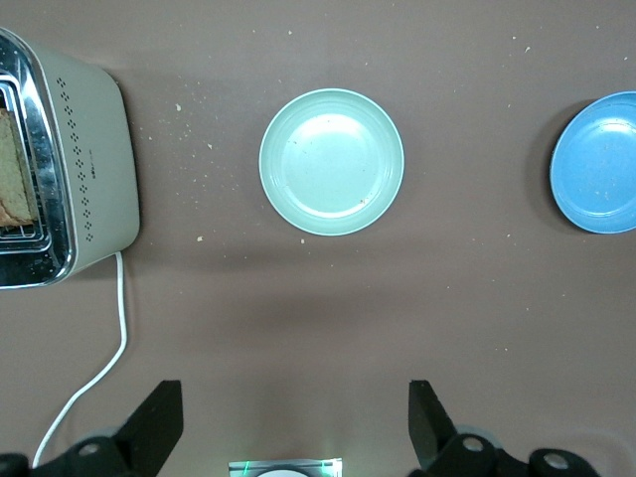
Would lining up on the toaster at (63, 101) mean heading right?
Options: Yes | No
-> No
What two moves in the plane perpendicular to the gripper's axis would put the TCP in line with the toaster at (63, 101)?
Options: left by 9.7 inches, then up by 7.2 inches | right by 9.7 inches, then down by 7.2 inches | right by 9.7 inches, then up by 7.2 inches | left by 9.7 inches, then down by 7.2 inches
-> left by 9.7 inches, then up by 7.2 inches
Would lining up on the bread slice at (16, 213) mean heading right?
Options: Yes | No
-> No
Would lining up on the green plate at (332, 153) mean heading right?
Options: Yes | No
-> Yes
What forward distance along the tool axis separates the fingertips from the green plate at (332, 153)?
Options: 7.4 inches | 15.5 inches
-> 15.5 inches
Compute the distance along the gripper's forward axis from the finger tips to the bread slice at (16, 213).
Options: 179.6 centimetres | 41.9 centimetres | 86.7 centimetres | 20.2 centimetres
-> 20.2 centimetres
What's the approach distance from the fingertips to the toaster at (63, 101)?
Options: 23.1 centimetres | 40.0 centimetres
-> 23.1 centimetres
